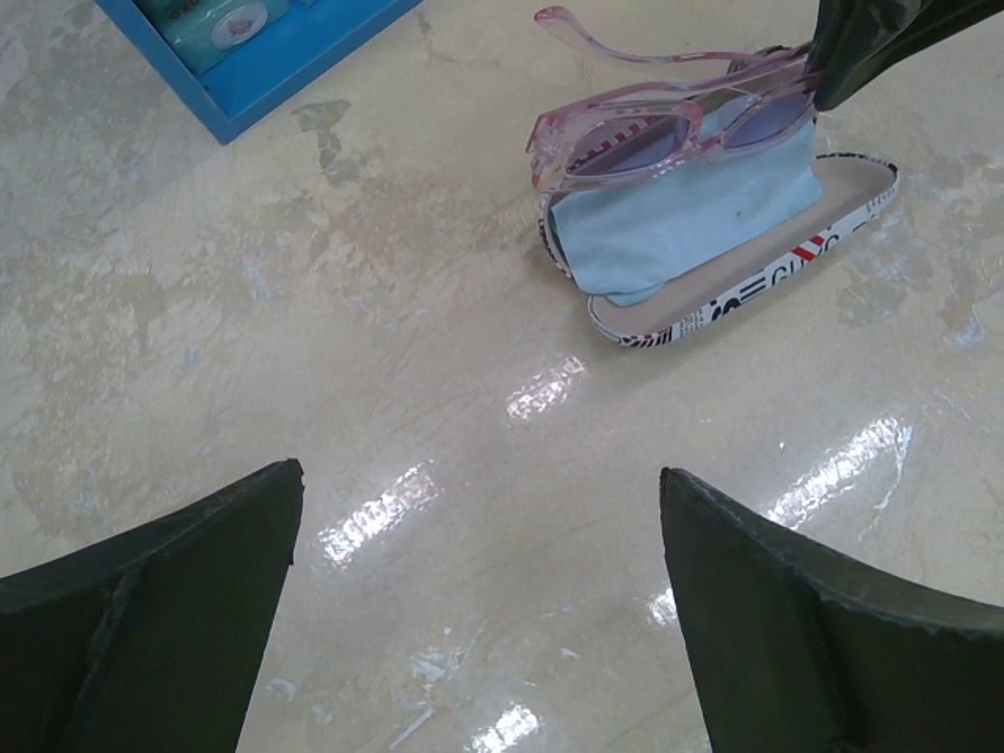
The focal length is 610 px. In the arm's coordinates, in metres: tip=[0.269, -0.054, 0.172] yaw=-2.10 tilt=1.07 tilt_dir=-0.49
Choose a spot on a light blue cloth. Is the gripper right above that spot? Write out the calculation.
Light blue cloth: at (629, 239)
Going straight down, the gripper lands at: (517, 501)
Error right in the image ≈ 0.058 m
Error up in the image ≈ 0.127 m
Image right, in the arm's axes = (cos(yaw), sin(yaw)) = (cos(-2.10), sin(-2.10)) = (-0.505, -0.863)
Image up, in the arm's axes = (-sin(yaw), cos(yaw)) = (0.863, -0.505)
Move = error right × image right + error up × image up = 0.058 × (-0.505, -0.863) + 0.127 × (0.863, -0.505) = (0.080, -0.114) m
Goal = tip + move = (0.269, -0.054) + (0.080, -0.114) = (0.349, -0.168) m
Length of the move = √(0.080² + (-0.114)²) = 0.139 m
Lined up (within 0.02 m)? 0.139 ≥ 0.02, so no
